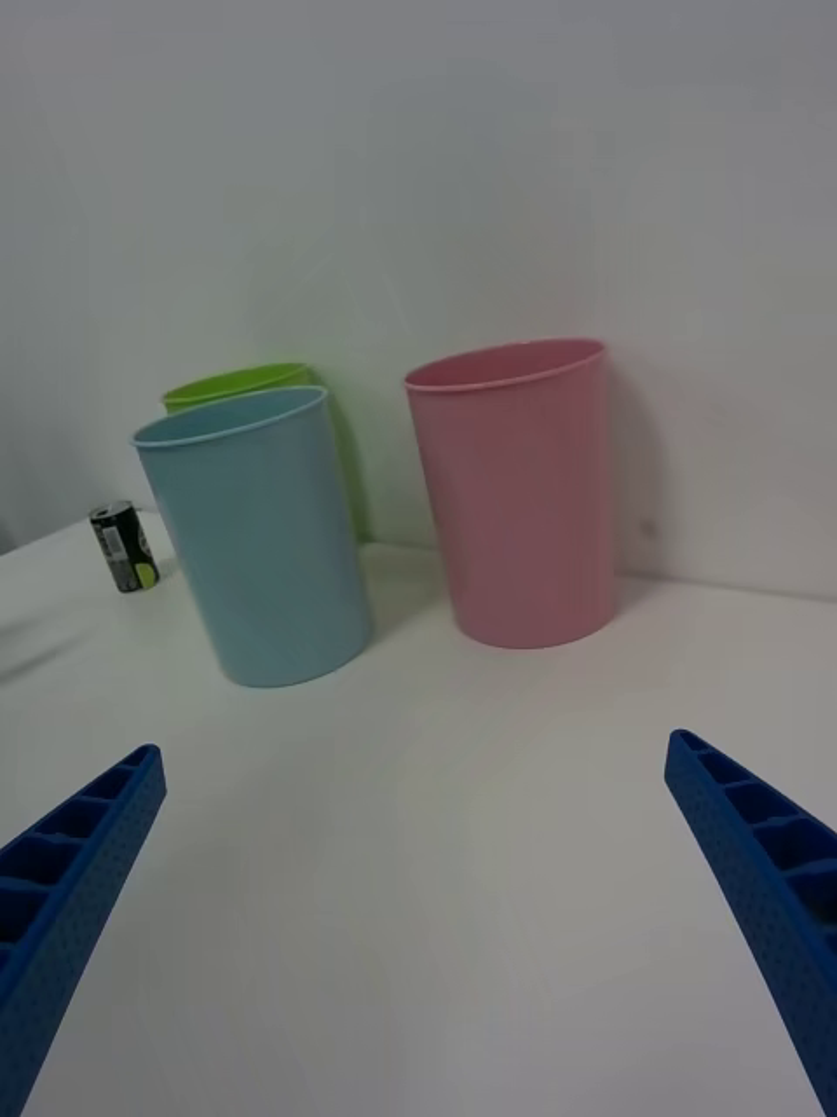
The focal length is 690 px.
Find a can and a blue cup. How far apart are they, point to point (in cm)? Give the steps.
Can: pixel (121, 533), depth ≈ 78.1 cm
Blue cup: pixel (257, 513), depth ≈ 50.6 cm
Difference across the image ≈ 21.8 cm
Depth difference = 78.1 - 50.6 = 27.5 cm
Straight-line distance = √(difference across the image² + depth difference²) = √(21.8² + 27.5²) = 35.1 cm
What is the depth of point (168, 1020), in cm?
33.8
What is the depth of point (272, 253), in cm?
68.4
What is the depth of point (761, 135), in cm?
40.3
